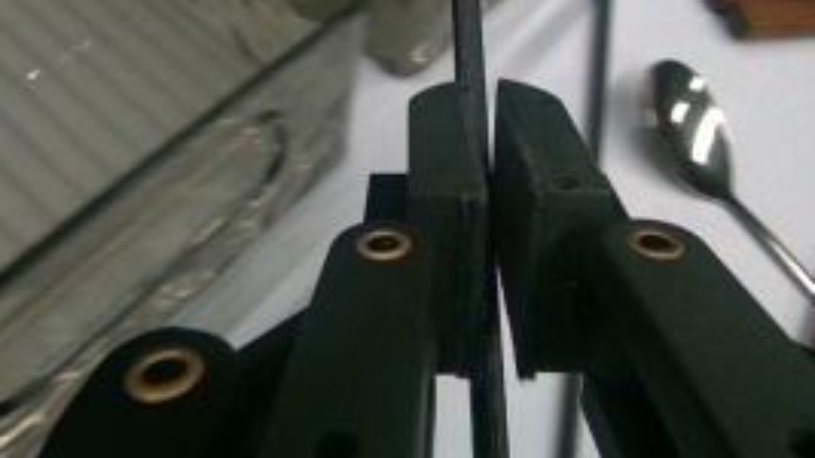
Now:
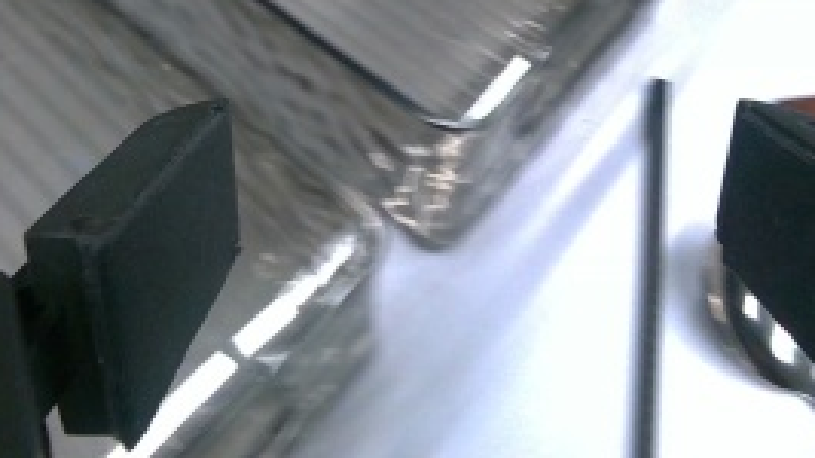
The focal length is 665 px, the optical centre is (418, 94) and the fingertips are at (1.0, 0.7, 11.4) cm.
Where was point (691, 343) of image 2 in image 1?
[628, 160]
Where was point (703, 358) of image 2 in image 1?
[638, 172]
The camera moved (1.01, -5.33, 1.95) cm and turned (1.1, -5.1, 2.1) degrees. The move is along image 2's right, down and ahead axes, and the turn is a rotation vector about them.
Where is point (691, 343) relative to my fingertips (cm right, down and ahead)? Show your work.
In image 1: (628, 160)
Lens distortion: small
Without the rotation = (628, 160) rotated by (-1.1, 5.1, -2.1) degrees = (698, 166)
Parallax in y = 166 − 343 = -177 px
Pixels from centre = 166 − 94 = 72 px
Depth = (focal length × move down − pixels from centre × move ahead) / parallax = (665 × (-5.33) − 72 × 1.95) / (-177) = (-3544.45 − 140.4) / (-177) = -3684.85 / (-177) = 20.8 cm
Right of the camera = (x − centre x) × depth / focal length = (691 − 418) × 20.8 / 665 = 8.5 cm
Down from the camera = (y − centre y) × depth / focal length = (343 − 94) × 20.8 / 665 = 7.8 cm
Offset = (right, down, depth) − fingertips = (8.5, 7.8, 20.8) − (1.0, 0.7, 11.4) = (7.5, 7.1, 9.4) cm
If I closed now, would that point be between the fingertips? no
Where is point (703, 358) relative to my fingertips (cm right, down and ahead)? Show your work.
In image 1: (638, 172)
Lens distortion: small
Without the rotation = (638, 172) rotated by (-1.1, 5.1, -2.1) degrees = (710, 178)
Parallax in y = 178 − 358 = -180 px
Pixels from centre = 178 − 94 = 84 px
Depth = (focal length × move down − pixels from centre × move ahead) / parallax = (665 × (-5.33) − 84 × 1.95) / (-180) = (-3544.45 − 163.8) / (-180) = -3708.25 / (-180) = 20.6 cm
Right of the camera = (x − centre x) × depth / focal length = (703 − 418) × 20.6 / 665 = 8.8 cm
Down from the camera = (y − centre y) × depth / focal length = (358 − 94) × 20.6 / 665 = 8.2 cm
Offset = (right, down, depth) − fingertips = (8.8, 8.2, 20.6) − (1.0, 0.7, 11.4) = (7.8, 7.5, 9.2) cm
If I closed now, would that point be between the fingertips? no
